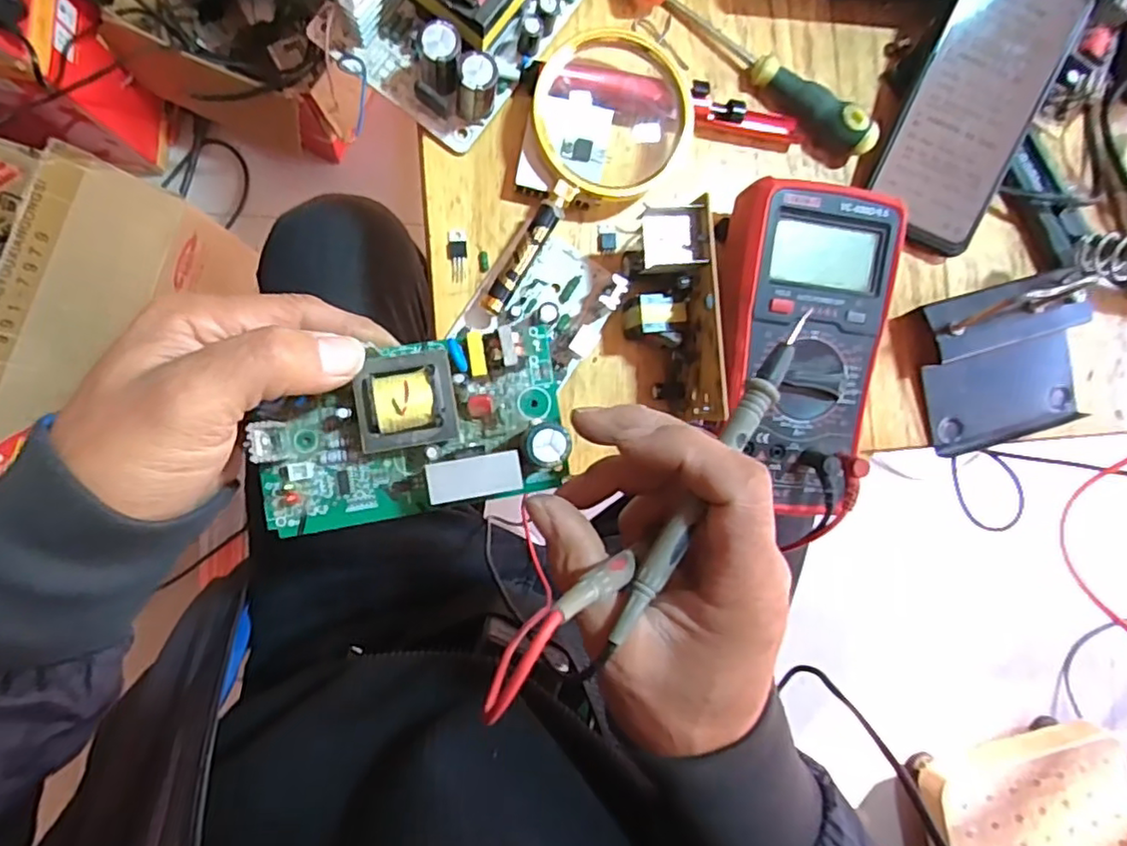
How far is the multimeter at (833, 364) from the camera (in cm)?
35.6
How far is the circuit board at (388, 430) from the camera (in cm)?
24.9
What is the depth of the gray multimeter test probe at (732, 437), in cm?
23.0
